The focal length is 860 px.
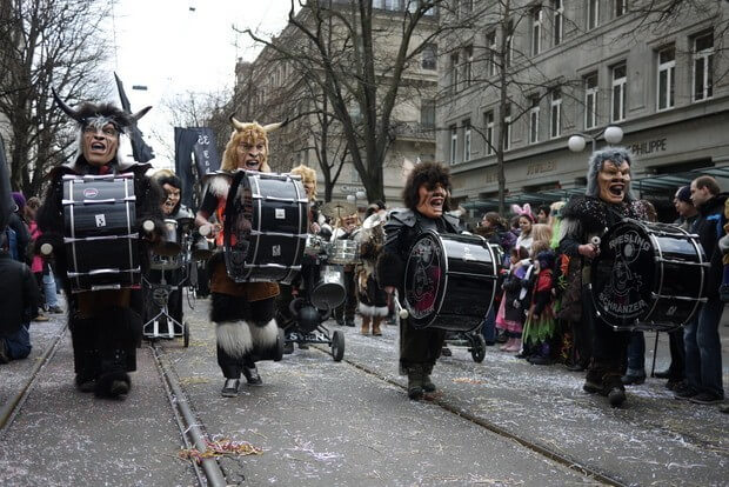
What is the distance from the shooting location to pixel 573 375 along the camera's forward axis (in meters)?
9.07

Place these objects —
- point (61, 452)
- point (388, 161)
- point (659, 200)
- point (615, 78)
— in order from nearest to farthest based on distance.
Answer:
point (61, 452), point (659, 200), point (615, 78), point (388, 161)

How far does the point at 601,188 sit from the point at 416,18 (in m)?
19.3

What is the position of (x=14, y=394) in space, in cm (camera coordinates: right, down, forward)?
(-266, 115, 656)

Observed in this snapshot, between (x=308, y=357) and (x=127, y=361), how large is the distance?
3405 mm

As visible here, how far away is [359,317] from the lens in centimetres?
1762

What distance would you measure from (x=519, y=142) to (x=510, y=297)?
24848 millimetres

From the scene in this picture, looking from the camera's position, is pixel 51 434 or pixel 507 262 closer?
pixel 51 434

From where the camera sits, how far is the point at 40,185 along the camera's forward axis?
32594mm

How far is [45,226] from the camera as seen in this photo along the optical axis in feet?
21.3

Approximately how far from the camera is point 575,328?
947 cm

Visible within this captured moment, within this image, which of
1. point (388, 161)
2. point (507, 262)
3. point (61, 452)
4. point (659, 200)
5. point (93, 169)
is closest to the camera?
point (61, 452)

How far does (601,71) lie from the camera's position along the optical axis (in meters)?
29.8

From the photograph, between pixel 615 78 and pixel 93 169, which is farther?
pixel 615 78

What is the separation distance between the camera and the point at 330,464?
15.4ft

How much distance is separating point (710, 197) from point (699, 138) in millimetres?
18432

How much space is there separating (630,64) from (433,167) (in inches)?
901

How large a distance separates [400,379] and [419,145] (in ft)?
169

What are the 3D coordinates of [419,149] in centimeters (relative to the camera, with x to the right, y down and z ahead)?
(375, -642, 5928)

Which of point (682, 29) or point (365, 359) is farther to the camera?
point (682, 29)

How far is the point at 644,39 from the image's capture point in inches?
1072

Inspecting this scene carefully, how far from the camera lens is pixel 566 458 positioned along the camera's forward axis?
16.1 feet

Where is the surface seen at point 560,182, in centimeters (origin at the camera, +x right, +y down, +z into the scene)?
(718, -222, 3167)
